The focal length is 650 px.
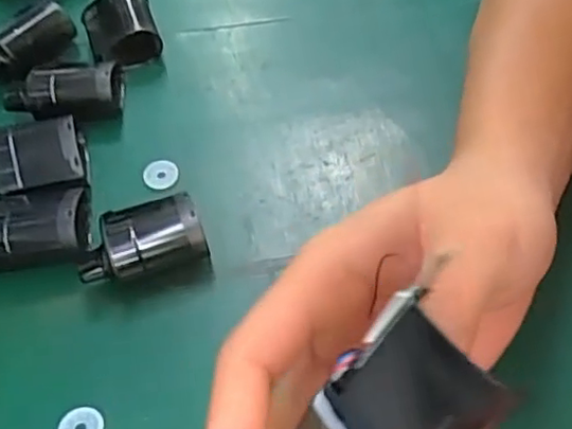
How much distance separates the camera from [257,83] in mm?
385

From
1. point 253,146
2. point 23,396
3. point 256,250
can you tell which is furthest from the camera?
point 253,146

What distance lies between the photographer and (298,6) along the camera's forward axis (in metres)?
0.420

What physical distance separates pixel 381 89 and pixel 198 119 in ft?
0.336

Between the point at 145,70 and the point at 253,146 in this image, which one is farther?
the point at 145,70

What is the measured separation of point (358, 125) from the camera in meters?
0.354

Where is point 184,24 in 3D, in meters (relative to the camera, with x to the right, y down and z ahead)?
(-0.059, -0.115, 0.416)

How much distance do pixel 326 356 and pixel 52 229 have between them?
0.163 m

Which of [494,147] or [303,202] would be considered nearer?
[494,147]

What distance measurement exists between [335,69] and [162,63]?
100 mm

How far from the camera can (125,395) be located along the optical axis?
0.919ft

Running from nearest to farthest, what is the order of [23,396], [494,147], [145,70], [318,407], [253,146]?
[318,407] < [494,147] < [23,396] < [253,146] < [145,70]

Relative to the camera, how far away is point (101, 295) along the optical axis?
12.06 inches

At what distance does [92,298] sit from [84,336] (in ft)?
0.060

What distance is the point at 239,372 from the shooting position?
186 mm

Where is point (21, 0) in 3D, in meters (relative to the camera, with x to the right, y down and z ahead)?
(-0.156, -0.128, 0.426)

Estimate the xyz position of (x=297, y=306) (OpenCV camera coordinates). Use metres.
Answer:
(0.004, 0.027, 0.192)

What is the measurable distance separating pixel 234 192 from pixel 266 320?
0.149 meters

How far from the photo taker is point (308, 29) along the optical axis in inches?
16.07

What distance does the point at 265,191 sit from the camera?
13.31 inches

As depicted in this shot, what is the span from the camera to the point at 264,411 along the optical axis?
0.182 m

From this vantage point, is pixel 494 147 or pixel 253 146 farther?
pixel 253 146

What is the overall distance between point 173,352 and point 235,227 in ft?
0.218
